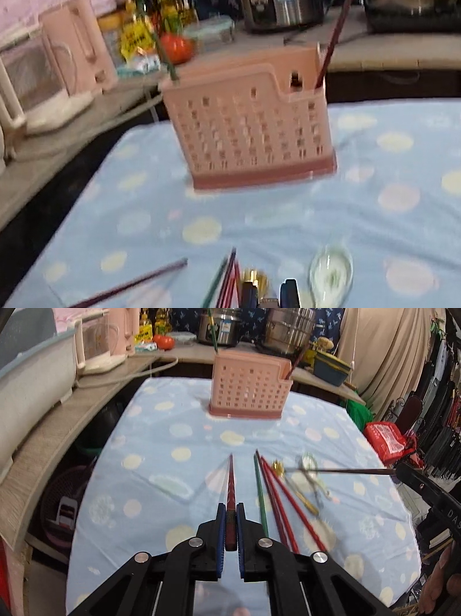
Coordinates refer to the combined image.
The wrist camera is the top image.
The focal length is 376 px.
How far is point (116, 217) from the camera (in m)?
0.468
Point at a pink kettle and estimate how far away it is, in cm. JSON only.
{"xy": [75, 50], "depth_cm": 70.9}
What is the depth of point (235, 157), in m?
0.446
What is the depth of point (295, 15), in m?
0.958
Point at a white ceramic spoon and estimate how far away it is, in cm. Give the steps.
Location: (332, 277)
Opposite edges: (308, 284), (351, 284)
Size in pixels = 351 - 308 = 43 px
Actual size ≈ 3.6 cm
Distance = focal length × actual size / size in pixels = 376 × 3.6 / 43 = 31.5 cm
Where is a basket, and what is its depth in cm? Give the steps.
Location: (250, 125)
Opposite edges: (175, 130), (326, 108)
Size in pixels = √((326 - 175)² + (130 - 108)²) = 153 px
Actual size ≈ 18.0 cm
Distance = focal length × actual size / size in pixels = 376 × 18.0 / 153 = 44.2 cm
